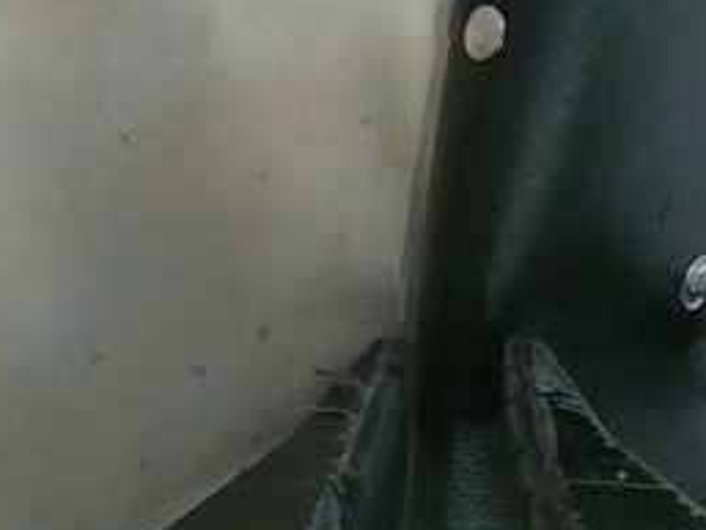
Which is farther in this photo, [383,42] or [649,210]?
[649,210]

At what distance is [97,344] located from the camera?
0.12 meters

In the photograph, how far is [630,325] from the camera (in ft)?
0.57

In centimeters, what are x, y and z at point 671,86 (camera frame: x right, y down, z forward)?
(4.5, -2.5, 16.5)

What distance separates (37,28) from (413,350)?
0.07 m

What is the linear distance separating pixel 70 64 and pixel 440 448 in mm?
75

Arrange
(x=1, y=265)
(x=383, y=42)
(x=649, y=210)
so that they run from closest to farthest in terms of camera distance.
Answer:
(x=1, y=265), (x=383, y=42), (x=649, y=210)

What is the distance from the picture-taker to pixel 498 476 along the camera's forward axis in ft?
0.54

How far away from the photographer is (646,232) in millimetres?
171

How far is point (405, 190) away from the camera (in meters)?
0.15

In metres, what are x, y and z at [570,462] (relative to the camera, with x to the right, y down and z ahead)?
(0.019, 0.017, 0.101)

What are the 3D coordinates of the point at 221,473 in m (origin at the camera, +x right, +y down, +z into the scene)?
(-0.015, 0.024, 0.138)

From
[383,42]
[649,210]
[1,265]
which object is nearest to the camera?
[1,265]

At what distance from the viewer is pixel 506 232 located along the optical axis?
15.2cm

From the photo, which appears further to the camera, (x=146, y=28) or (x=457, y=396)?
(x=457, y=396)

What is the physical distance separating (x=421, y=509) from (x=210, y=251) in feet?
0.18

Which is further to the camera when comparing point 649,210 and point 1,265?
point 649,210

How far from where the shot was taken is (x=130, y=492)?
129 mm

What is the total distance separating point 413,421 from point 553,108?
44 millimetres

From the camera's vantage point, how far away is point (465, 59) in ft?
0.48

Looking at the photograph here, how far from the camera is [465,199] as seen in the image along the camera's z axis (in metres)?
0.15

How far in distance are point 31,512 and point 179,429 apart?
0.02m
